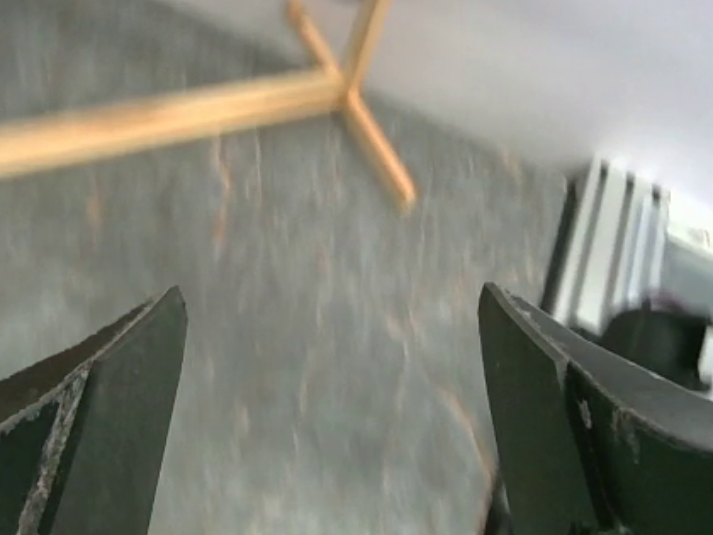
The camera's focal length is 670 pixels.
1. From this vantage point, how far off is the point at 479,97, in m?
about 0.689m
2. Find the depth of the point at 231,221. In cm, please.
about 55.6cm
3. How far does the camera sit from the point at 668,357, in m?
about 0.405m
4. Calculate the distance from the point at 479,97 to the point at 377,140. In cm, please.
about 14.5cm
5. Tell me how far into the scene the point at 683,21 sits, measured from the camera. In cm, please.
about 56.0cm
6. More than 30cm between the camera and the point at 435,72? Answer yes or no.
yes
